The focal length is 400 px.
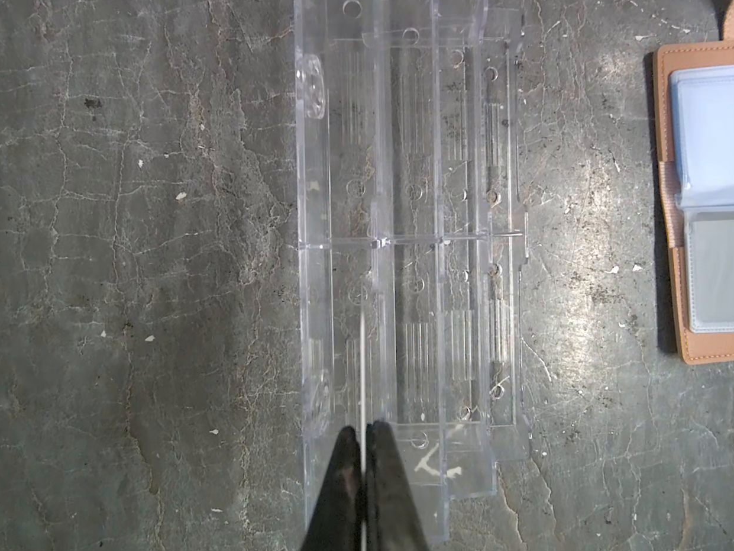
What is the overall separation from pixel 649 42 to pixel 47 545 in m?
0.411

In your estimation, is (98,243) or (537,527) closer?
(98,243)

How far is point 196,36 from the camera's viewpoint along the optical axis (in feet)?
0.654

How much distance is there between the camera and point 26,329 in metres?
0.214

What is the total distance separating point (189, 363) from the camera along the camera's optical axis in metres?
0.218

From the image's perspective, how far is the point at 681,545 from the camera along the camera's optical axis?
237 mm

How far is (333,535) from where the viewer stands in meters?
0.068

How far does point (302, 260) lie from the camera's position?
208 millimetres

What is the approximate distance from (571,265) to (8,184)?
0.304m

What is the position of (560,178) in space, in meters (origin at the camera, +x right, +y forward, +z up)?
(0.106, 0.213, 0.050)

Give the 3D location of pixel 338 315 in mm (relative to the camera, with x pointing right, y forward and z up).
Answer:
(-16, 218, -19)

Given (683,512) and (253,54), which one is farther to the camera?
(683,512)

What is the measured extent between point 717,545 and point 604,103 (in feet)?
0.778

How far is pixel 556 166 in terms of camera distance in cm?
21.2

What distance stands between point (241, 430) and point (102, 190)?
14.0cm

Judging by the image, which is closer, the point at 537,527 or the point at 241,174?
the point at 241,174

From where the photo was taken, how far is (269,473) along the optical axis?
8.91 inches

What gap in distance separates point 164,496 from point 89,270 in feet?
0.392

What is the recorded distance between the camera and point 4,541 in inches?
8.90

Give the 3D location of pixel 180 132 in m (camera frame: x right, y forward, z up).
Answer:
(-0.099, 0.205, 0.071)

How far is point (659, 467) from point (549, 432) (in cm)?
6.5
